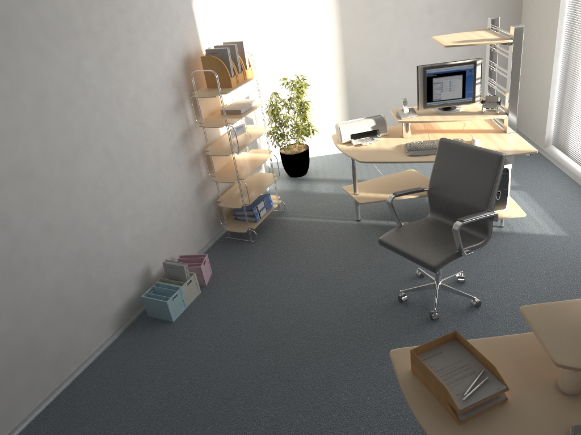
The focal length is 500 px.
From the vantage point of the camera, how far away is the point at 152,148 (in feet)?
12.7

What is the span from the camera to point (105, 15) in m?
3.34

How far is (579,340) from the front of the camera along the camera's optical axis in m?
1.91

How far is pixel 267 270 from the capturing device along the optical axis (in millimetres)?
4180

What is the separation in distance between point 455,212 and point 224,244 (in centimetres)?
214

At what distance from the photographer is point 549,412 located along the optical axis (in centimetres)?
184

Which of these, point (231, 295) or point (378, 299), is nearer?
point (378, 299)

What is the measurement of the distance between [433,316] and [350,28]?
3.47 m

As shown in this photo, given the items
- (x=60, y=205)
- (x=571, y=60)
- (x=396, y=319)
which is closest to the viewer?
(x=60, y=205)

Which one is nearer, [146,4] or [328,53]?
[146,4]

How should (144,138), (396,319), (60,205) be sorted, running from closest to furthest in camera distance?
(60,205)
(396,319)
(144,138)

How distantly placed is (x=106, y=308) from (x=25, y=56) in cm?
175

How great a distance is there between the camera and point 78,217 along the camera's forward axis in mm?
3309

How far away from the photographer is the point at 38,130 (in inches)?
117

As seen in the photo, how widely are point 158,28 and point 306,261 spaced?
2.17 m

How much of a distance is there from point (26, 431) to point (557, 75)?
538cm

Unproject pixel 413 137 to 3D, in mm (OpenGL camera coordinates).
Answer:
(1054, 684, -4317)

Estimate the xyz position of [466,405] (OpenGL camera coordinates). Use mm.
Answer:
(639, -686, -1831)

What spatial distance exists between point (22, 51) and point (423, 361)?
2.68 m

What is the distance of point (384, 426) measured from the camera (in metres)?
2.73

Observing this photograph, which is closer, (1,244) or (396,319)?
(1,244)

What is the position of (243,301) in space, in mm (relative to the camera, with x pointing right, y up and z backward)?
(-364, -643, -3866)

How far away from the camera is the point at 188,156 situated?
4.27 m
